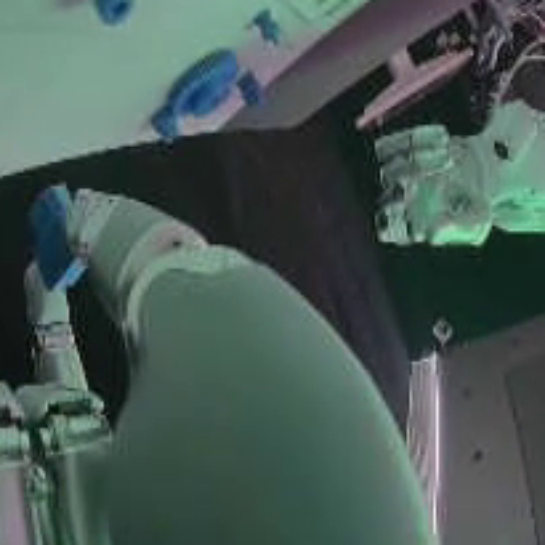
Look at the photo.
Find out if the spot at pixel <30, 139> is farther than 8 centimeters from the camera
Return a boolean. True
Find out if the spot at pixel <152, 91> is farther than 20 centimeters from the camera
Return a boolean. True
Find out if the spot at pixel <73, 25> is farther than 5.9 centimeters from the camera
Return a boolean. True
Find out if the spot at pixel <110, 110> is farther than 29 centimeters from the camera
Return a boolean. False
Find out if the spot at pixel <158, 123> is farther than 40 centimeters from the camera
Return a boolean. False
Find out if the spot at pixel <75, 131> is farther than 8.9 centimeters from the camera
Return a boolean. True
Please compute the straight-line distance between the spot at pixel <73, 25> and the spot at pixel <30, 139>. 9.3 centimeters.
The spot at pixel <450, 453>: more than 400 centimeters from the lens or not? Return a boolean. False
